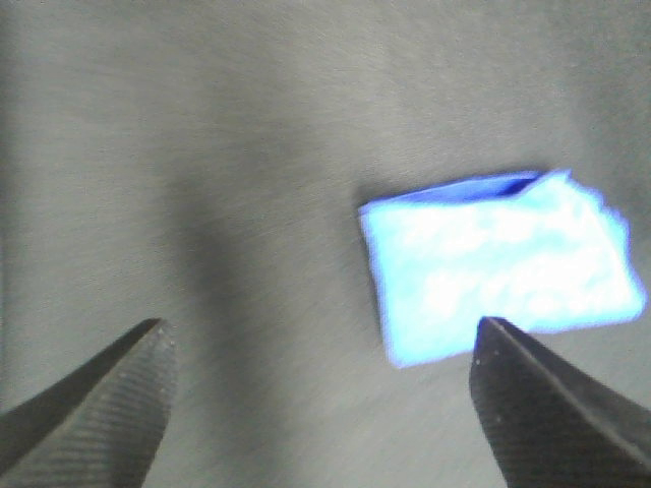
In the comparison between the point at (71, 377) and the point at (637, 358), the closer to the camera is the point at (71, 377).
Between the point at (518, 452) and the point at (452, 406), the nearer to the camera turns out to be the point at (518, 452).
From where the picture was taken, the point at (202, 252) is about 34.8 cm away.
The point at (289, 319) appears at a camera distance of 35.7 cm.
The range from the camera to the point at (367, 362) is 36.5 cm.
